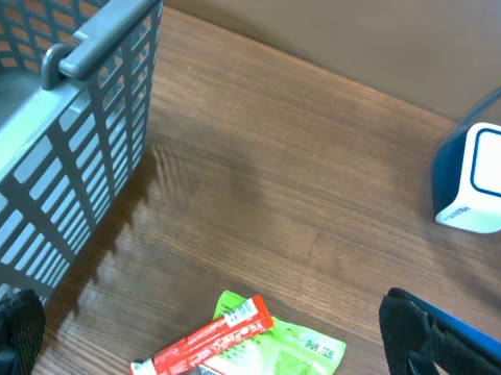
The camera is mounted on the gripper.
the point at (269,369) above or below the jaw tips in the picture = below
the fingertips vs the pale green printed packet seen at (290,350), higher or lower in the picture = higher
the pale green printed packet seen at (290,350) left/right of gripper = right
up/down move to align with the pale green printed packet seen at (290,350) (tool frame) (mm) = 223 down
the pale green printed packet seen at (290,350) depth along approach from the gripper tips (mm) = 161
